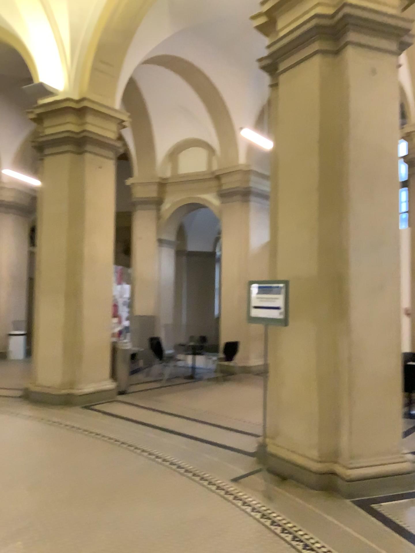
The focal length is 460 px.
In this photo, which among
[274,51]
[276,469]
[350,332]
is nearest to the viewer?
[350,332]

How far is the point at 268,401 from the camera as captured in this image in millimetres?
4727

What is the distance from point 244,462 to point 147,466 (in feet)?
3.10

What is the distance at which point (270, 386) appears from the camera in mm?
4727

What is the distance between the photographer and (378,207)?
4207mm

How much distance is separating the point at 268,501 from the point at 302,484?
0.48 m

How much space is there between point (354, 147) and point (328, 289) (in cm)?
129

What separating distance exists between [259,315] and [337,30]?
2707 mm

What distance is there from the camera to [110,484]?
3.99 metres

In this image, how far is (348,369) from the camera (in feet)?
13.3

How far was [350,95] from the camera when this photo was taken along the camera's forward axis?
417 cm

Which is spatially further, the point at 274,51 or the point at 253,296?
the point at 274,51

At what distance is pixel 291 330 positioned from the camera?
176 inches

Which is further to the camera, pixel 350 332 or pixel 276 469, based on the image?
pixel 276 469

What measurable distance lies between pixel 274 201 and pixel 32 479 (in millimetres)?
3459

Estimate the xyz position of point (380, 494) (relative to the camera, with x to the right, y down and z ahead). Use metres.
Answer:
(1.43, 1.82, 3.84)

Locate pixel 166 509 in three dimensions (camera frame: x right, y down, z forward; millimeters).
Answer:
(-322, 1804, 3559)

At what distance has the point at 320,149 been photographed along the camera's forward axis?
14.0 ft

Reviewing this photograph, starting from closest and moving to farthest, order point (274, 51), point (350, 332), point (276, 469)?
1. point (350, 332)
2. point (276, 469)
3. point (274, 51)

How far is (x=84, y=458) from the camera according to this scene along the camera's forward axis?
14.9 feet

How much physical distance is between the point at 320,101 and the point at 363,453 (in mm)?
3188

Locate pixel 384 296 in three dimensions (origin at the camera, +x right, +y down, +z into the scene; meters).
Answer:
(1.59, 0.19, 4.18)
